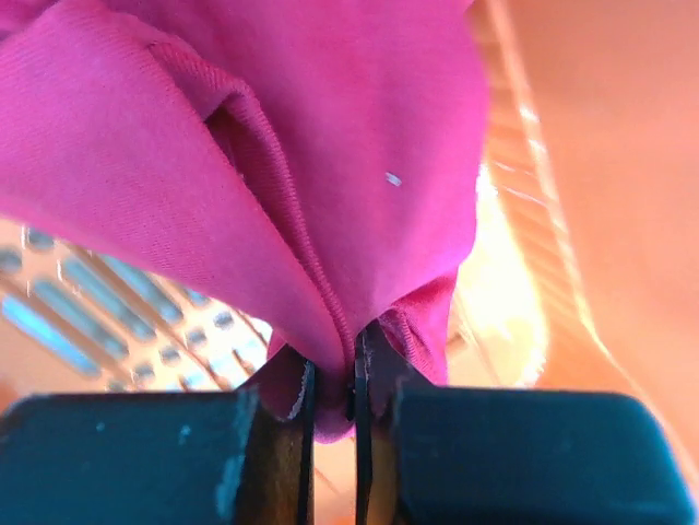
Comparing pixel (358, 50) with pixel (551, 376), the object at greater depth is pixel (551, 376).
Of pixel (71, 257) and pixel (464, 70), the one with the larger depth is pixel (71, 257).
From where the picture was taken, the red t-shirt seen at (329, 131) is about 13.0 centimeters away.
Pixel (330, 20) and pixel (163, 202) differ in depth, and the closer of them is pixel (163, 202).
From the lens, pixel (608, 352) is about 21.3 centimeters away.
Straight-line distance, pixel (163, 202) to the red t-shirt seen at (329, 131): 5.6 centimeters.
